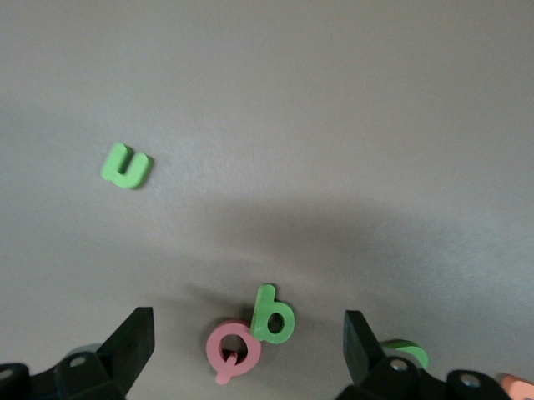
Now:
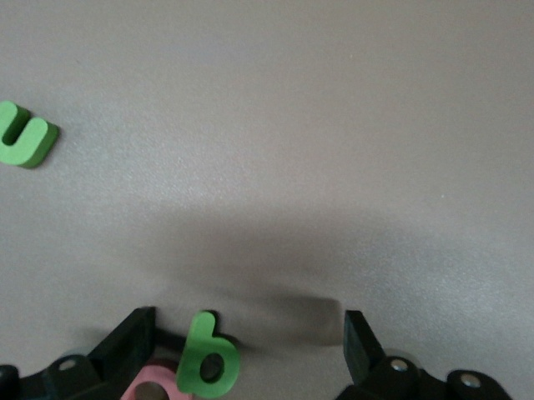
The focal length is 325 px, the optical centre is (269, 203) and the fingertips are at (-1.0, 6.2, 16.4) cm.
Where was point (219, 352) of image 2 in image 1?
[280, 312]
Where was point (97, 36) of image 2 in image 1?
[173, 88]
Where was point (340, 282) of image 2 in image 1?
[365, 258]
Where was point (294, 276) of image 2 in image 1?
[329, 255]
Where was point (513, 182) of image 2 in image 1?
[502, 172]
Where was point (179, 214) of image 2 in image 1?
[241, 215]
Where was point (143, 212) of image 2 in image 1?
[216, 215]
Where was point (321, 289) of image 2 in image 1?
[351, 264]
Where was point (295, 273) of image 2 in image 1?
[330, 253]
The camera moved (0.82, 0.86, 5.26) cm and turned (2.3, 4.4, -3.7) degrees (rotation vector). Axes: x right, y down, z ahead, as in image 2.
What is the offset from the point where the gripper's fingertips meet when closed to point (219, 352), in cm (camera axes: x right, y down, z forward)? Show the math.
Match in image 1: (280, 312)
Lens distortion: small
With the camera's turn undone = (280, 312) rotated by (-2.3, -4.4, 3.7) degrees = (247, 327)
Disparity in x = 247 - 219 = 28 px
Pixels from centre = 247 - 269 = -22 px
Depth = (focal length × move right - pixels from centre × move ahead) / disparity = (325 × 0.82 - (-22) × 5.26) / 28 = (266.5 - (-115.72)) / 28 = 382.22 / 28 = 13.7 cm
Right of the camera = (x - centre x) × depth / focal length = (219 - 269) × 13.7 / 325 = -2.1 cm
Down from the camera = (y - centre y) × depth / focal length = (352 - 203) × 13.7 / 325 = 6.3 cm
From the fingertips = (right, down, depth) - fingertips = (-2.1, 6.3, 13.7) - (-1.0, 6.2, 16.4) = (-1.1, 0.1, -2.7) cm
If I closed now, would that point be between the fingertips? maybe
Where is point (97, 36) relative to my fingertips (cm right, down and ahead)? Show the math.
Match in image 1: (173, 88)
Lens distortion: small
With the camera's turn undone = (173, 88) rotated by (-2.3, -4.4, 3.7) degrees = (154, 93)
Disparity in x = 154 - 97 = 57 px
Pixels from centre = 154 - 269 = -115 px
Depth = (focal length × move right - pixels from centre × move ahead) / disparity = (325 × 0.82 - (-115) × 5.26) / 57 = (266.5 - (-604.9)) / 57 = 871.4 / 57 = 15.3 cm
Right of the camera ≈ -8.2 cm
Down from the camera ≈ -8.0 cm
From the fingertips = (right, down, depth) - fingertips = (-8.2, -8.0, 15.3) - (-1.0, 6.2, 16.4) = (-7.2, -14.2, -1.1) cm
If I closed now, would that point be between the fingertips? no
